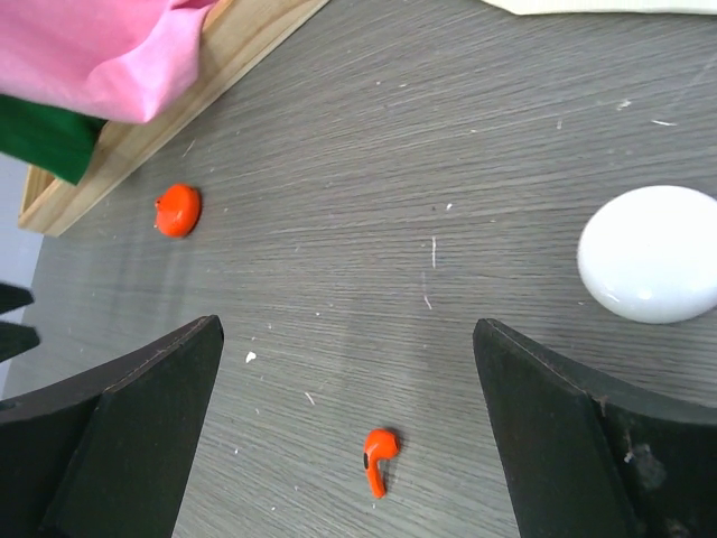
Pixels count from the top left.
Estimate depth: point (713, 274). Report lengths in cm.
13.9 centimeters
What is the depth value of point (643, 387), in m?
0.159 meters
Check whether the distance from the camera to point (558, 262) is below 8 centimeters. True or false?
False
